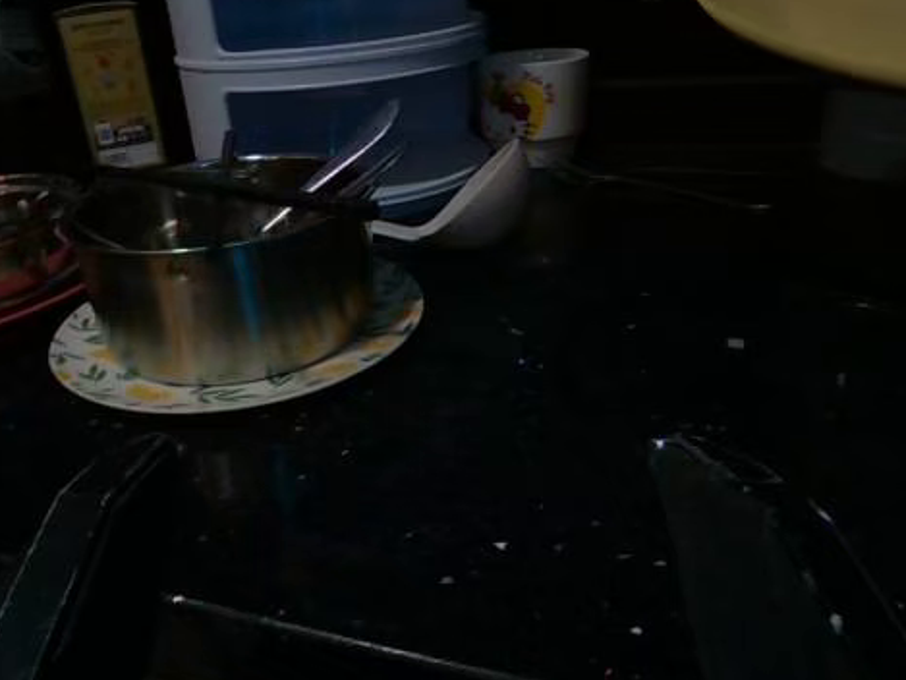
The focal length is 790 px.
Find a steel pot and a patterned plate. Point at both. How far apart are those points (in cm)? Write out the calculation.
Steel pot: at (205, 300), depth ≈ 33.1 cm
Patterned plate: at (84, 368), depth ≈ 37.4 cm
Offset in the image plane ≈ 7.3 cm
Depth offset = 37.4 − 33.1 = 4.3 cm
Distance = √(offset in the image plane² + depth offset²) = √(7.3² + 4.3²) = 8.5 cm
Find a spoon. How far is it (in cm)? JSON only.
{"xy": [371, 132], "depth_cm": 40.7}
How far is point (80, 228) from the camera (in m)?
0.353
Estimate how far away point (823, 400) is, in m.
0.306
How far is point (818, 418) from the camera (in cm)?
29.6
